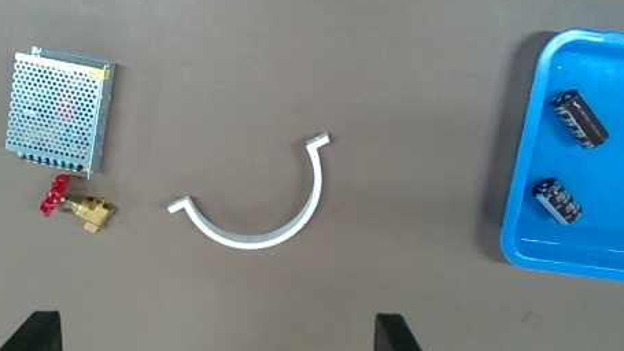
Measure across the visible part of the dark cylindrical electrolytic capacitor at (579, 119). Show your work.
True size ≈ 6.7 cm
Opposite edges: (560, 93), (599, 145)
Apparent size = √((599 − 560)² + (145 − 93)²) = 65 px
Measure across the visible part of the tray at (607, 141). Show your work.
True size ≈ 26.4 cm
Opposite edges: (591, 276), (621, 33)
Apparent size = √((621 − 591)² + (276 − 33)²) = 245 px
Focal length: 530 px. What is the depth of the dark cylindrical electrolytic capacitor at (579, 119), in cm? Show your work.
Depth = focal length × true size / apparent size = 530 × 6.7 / 65 = 54.6 cm
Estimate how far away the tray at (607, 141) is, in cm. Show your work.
Depth = focal length × true size / apparent size = 530 × 26.4 / 245 = 57.1 cm
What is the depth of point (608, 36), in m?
0.538
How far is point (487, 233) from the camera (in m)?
0.613
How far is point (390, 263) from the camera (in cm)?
62.5
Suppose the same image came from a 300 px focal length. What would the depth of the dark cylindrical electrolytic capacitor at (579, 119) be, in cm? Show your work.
Depth = focal length × true size / apparent size = 300 × 6.7 / 65 = 30.9 cm
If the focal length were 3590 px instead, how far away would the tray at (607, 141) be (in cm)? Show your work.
Depth = focal length × true size / apparent size = 3590 × 26.4 / 245 = 386.8 cm
